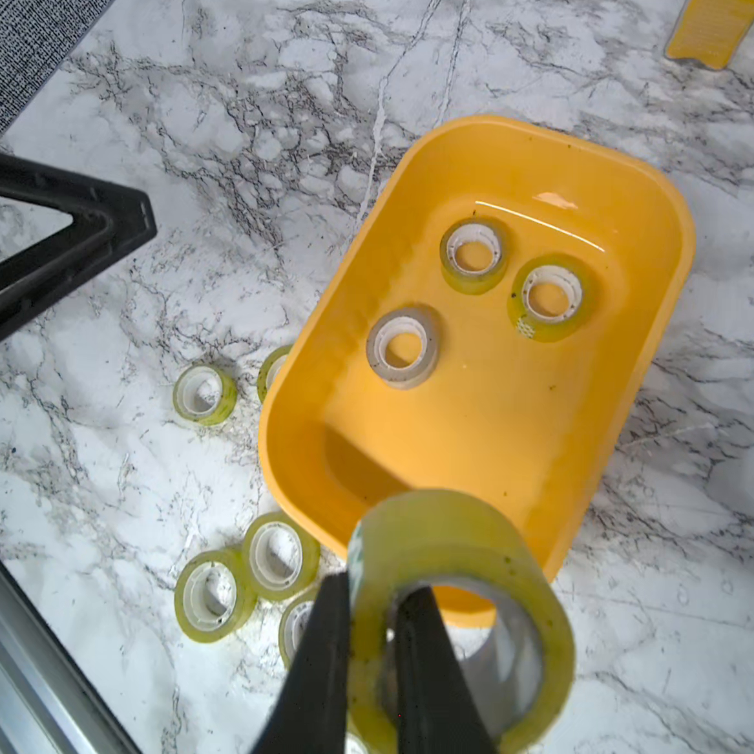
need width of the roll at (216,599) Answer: Around 1.9 inches, I'd say.
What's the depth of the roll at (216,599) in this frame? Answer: Depth: 11.1 inches.
